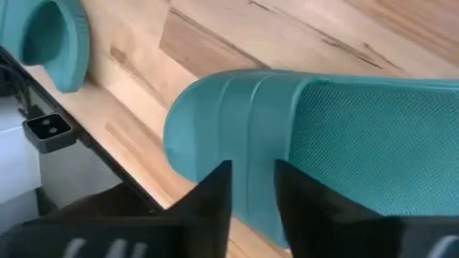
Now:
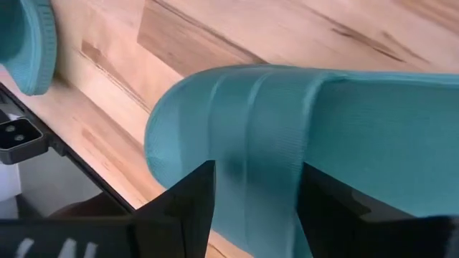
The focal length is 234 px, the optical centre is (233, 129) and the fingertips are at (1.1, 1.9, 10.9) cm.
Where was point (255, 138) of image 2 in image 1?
[254, 134]
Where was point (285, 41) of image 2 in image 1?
[284, 49]
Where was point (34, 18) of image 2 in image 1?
[72, 28]
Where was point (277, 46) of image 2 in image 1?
[277, 54]
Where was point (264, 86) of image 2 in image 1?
[261, 86]
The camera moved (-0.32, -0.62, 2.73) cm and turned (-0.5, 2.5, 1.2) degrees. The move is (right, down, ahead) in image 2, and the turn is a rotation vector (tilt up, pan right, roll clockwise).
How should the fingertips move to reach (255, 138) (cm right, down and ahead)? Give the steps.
Match in image 1: (254, 134)
Lens distortion: small
Corrected for the turn = (254, 134) rotated by (0.5, -2.5, -1.2) degrees = (244, 132)
Parallax in x = 244 - 255 = -11 px
Pixels from centre = 244 - 233 = 11 px
Depth = (focal length * move right - pixels from centre * move ahead) / parallax = (234 * (-0.32) - 11 * 2.73) / (-11) = (-74.88 - 30.03) / (-11) = -104.91 / (-11) = 9.5 cm
Right of the camera = (x - centre x) * depth / focal length = (255 - 233) * 9.5 / 234 = 0.9 cm
Down from the camera = (y - centre y) * depth / focal length = (138 - 129) * 9.5 / 234 = 0.4 cm
Offset = (right, down, depth) - fingertips = (0.9, 0.4, 9.5) - (1.1, 1.9, 10.9) = (-0.2, -1.5, -1.4) cm
Would closing now pinch that exact spot? no
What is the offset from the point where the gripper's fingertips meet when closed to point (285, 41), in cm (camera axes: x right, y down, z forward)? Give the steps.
Match in image 1: (284, 49)
Lens distortion: small
Corrected for the turn = (284, 49) rotated by (0.5, -2.5, -1.2) degrees = (272, 46)
Parallax in x = 272 - 285 = -13 px
Pixels from centre = 272 - 233 = 39 px
Depth = (focal length * move right - pixels from centre * move ahead) / parallax = (234 * (-0.32) - 39 * 2.73) / (-13) = (-74.88 - 106.47) / (-13) = -181.35 / (-13) = 13.9 cm
Right of the camera = (x - centre x) * depth / focal length = (285 - 233) * 13.9 / 234 = 3.1 cm
Down from the camera = (y - centre y) * depth / focal length = (41 - 129) * 13.9 / 234 = -5.2 cm
Offset = (right, down, depth) - fingertips = (3.1, -5.2, 13.9) - (1.1, 1.9, 10.9) = (2.0, -7.1, 3.0) cm
Would closing now pinch that exact spot? no
